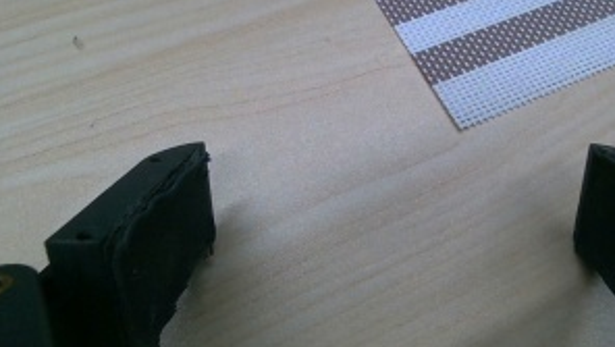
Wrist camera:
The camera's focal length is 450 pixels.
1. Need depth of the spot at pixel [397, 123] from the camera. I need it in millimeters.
113 mm or so.
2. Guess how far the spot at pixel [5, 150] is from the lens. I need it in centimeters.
Approximately 12.2 cm.
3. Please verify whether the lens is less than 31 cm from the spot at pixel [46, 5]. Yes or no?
yes
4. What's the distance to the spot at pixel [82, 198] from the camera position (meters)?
0.114 m or so.
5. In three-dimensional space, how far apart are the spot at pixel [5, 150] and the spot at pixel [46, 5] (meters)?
My estimate is 0.049 m.
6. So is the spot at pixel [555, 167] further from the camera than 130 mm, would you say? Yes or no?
no
